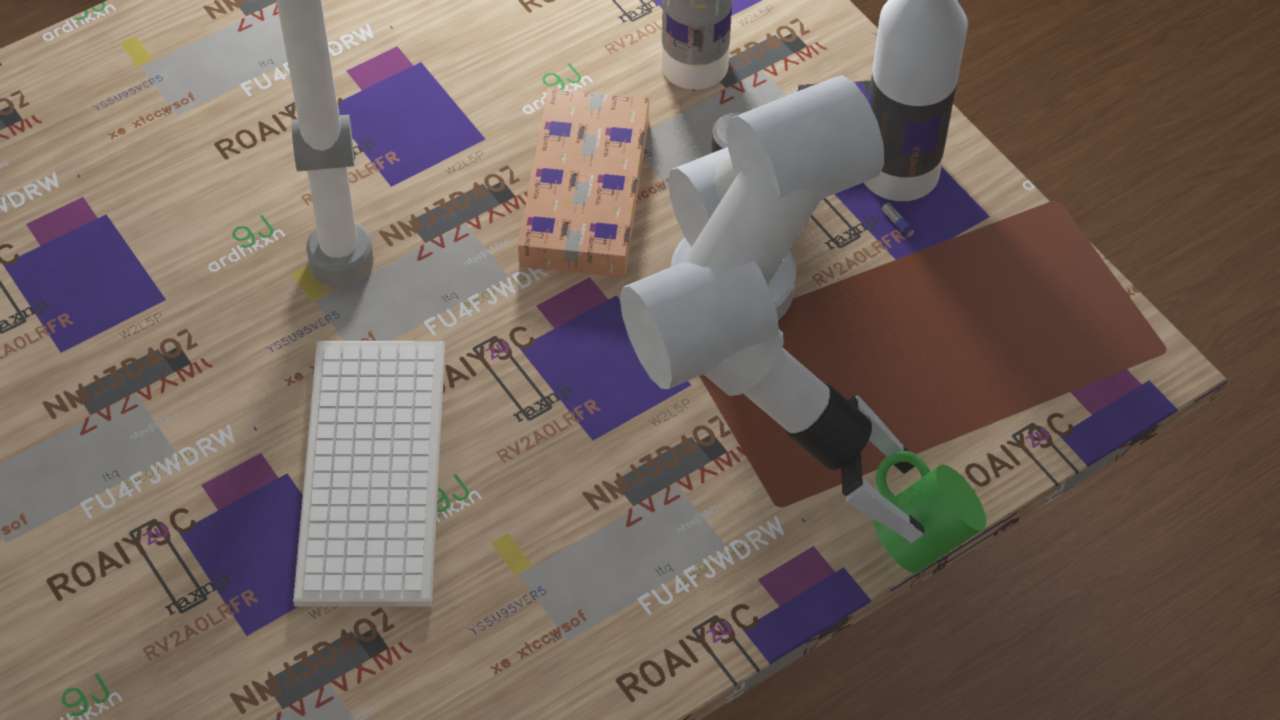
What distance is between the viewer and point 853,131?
2.030 meters

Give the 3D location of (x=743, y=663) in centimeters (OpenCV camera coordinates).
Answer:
(9.7, 28.4, 214.9)

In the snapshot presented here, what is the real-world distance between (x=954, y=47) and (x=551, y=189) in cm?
44.9

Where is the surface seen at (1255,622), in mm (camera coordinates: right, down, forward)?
(837, 357, 3118)

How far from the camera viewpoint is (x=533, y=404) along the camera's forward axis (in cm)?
231.2

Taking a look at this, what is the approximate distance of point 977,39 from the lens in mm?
3723

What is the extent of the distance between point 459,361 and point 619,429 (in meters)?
0.183

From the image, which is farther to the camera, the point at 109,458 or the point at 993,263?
the point at 993,263

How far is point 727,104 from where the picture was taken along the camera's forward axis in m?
2.543

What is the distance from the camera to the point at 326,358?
7.612 feet

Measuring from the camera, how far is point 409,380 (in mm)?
2306

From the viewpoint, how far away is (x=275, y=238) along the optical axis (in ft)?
7.966

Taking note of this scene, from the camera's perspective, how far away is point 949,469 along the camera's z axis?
7.084ft

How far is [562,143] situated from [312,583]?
57.5 centimetres

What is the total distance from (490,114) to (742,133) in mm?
552

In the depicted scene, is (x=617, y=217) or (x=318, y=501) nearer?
(x=318, y=501)

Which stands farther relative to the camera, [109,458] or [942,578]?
[942,578]
